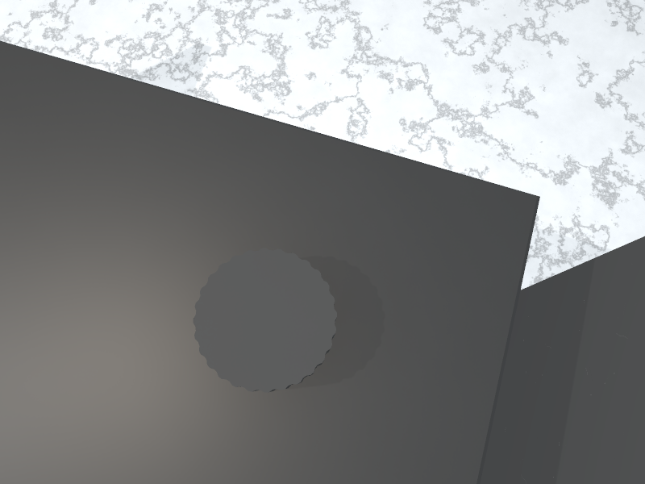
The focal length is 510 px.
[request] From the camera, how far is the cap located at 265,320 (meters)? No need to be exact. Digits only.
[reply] 0.19
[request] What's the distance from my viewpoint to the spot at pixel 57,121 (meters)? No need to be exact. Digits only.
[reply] 0.24
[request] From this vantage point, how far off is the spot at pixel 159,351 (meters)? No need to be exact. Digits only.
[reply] 0.22
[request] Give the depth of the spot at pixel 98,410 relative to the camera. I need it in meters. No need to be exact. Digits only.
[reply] 0.21
